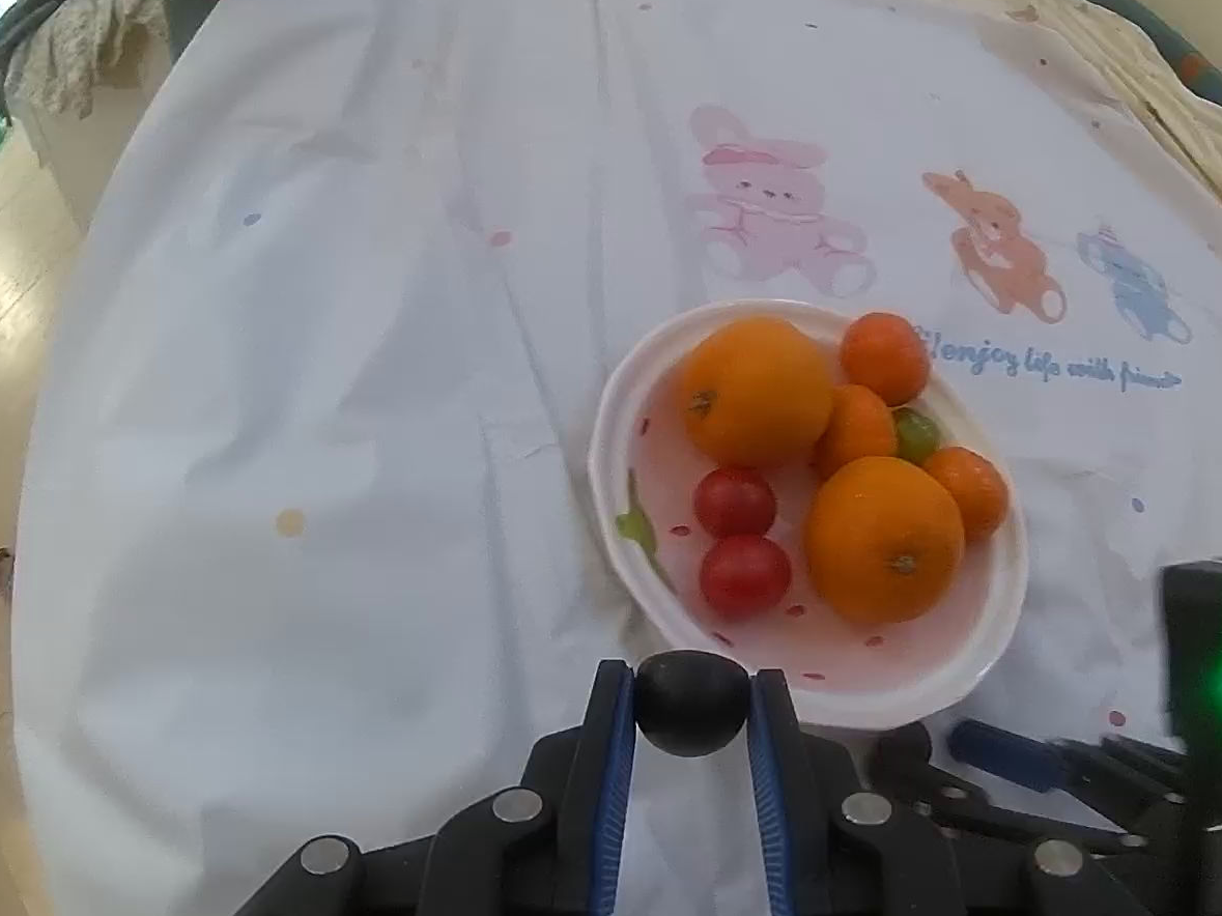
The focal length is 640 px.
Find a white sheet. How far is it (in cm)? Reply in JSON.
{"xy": [387, 227], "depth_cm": 25.2}
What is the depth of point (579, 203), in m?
0.30
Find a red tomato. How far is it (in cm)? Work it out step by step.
Position in the image: (744, 568)
Edge pixels: (701, 589), (789, 560)
Apparent size = √((789 - 701)² + (589 - 560)²) = 93 px
True size ≈ 3.4 cm
Distance = focal length × true size / apparent size = 640 × 3.4 / 93 = 23.4 cm
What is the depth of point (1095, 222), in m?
0.44
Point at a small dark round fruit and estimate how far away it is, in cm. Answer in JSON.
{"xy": [686, 694], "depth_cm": 11.2}
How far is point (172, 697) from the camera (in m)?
0.15
